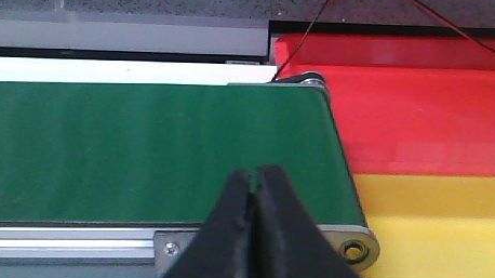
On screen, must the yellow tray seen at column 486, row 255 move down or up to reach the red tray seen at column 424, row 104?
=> up
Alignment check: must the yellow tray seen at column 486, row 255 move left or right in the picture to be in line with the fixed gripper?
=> left
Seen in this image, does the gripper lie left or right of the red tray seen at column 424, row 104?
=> left
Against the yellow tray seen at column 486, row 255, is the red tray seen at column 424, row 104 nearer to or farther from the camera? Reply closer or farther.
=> farther
